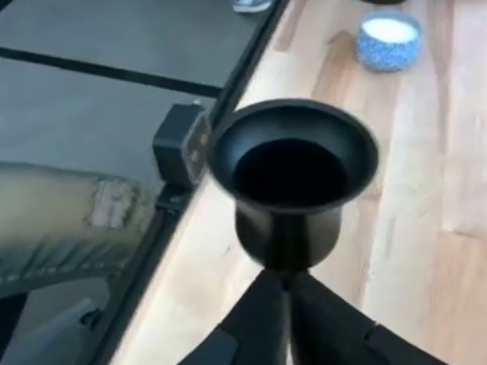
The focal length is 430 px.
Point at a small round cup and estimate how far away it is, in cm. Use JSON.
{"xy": [388, 52], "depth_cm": 40.2}
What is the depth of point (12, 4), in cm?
202.7
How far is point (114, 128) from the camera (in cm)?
152.3
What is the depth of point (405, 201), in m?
0.331
